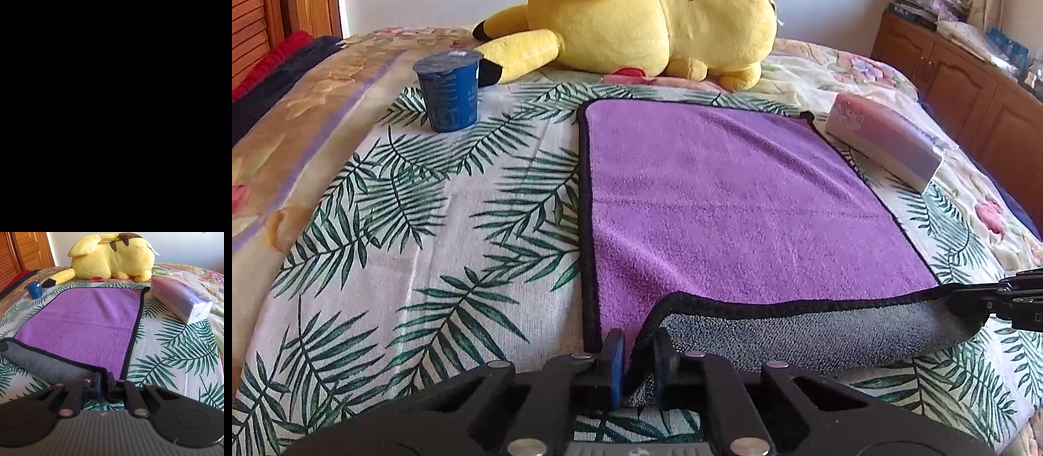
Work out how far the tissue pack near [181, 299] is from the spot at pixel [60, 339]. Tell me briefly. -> ~25.1 cm
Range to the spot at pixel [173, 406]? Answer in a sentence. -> It's 5.8 cm away.
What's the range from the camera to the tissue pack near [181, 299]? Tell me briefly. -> Looks like 21.9 cm.
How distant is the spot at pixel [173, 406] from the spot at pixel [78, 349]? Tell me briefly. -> Roughly 17.4 cm.
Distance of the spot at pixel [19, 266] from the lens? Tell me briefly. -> About 59.6 cm.
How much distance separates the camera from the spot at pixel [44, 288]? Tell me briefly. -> Approximately 45.2 cm.
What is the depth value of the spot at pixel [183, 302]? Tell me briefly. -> Approximately 21.5 cm.
